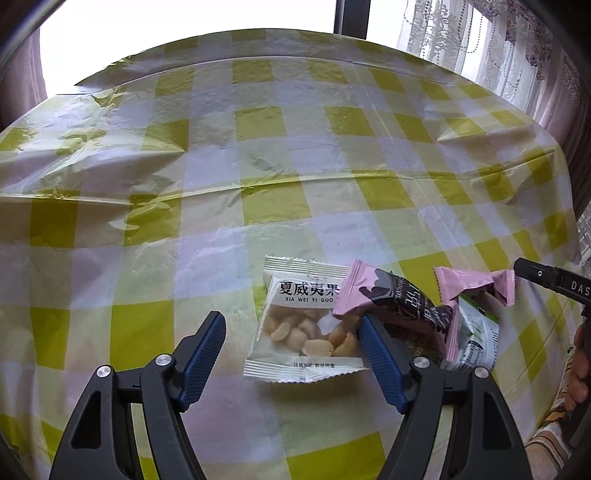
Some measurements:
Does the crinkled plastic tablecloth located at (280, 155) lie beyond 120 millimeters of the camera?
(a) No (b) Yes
(b) Yes
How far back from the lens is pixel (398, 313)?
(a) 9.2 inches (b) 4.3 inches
(b) 4.3 inches
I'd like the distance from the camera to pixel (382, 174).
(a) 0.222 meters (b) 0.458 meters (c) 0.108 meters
(a) 0.222 meters
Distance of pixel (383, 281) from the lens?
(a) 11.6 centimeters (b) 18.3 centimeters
(a) 11.6 centimeters
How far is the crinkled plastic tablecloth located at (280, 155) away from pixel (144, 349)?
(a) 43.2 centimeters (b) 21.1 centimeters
(b) 21.1 centimeters
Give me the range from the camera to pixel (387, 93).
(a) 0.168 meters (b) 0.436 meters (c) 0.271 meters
(c) 0.271 meters
